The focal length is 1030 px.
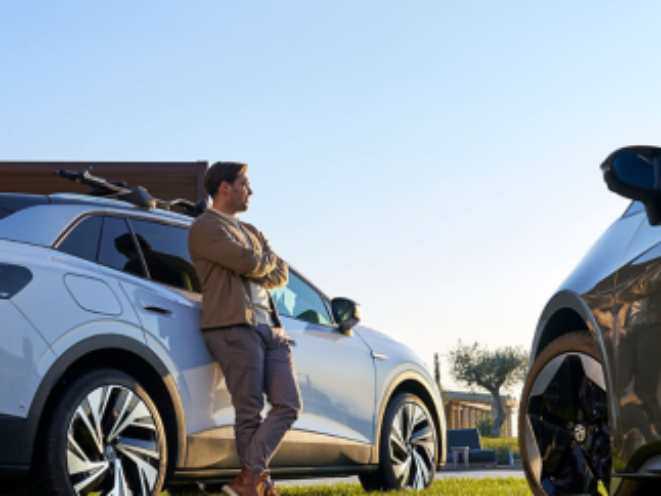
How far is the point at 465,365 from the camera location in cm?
6251

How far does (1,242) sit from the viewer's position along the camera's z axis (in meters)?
4.73

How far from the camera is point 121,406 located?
5058 millimetres

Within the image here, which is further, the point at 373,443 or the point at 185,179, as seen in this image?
the point at 185,179

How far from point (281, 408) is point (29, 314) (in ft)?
5.65

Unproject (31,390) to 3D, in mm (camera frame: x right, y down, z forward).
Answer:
(-1321, 632, 4577)

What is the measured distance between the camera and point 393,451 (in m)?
7.71

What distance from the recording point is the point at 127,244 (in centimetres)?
563

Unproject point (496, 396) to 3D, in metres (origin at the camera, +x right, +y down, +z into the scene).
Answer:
(9.92, 8.89, 61.09)

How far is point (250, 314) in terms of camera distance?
571cm

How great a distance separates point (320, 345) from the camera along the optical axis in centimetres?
686

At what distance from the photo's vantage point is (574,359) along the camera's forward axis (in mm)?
4474

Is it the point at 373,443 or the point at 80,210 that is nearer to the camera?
the point at 80,210

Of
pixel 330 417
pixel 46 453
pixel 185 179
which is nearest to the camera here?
pixel 46 453

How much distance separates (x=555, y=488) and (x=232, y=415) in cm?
203

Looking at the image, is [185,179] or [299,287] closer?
[299,287]

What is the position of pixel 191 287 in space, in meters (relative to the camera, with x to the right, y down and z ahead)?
(-0.81, 0.24, 6.01)

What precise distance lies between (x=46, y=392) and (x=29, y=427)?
177 millimetres

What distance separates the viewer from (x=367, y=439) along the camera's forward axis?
731cm

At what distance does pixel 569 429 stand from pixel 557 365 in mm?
289

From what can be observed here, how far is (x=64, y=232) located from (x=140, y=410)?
96 centimetres

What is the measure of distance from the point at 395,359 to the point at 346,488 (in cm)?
148

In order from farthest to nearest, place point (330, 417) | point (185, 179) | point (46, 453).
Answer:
1. point (185, 179)
2. point (330, 417)
3. point (46, 453)
